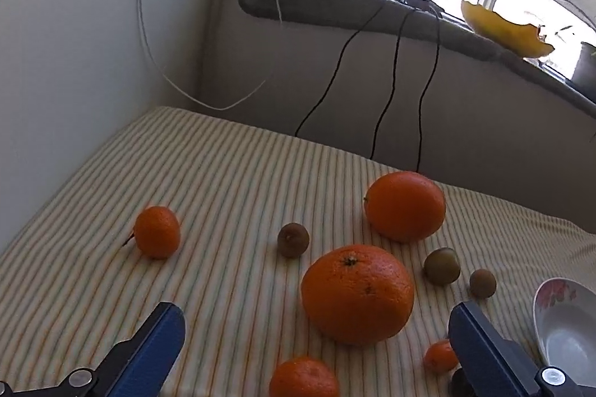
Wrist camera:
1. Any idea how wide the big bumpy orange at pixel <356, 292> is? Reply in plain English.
Close to 6.9 centimeters.
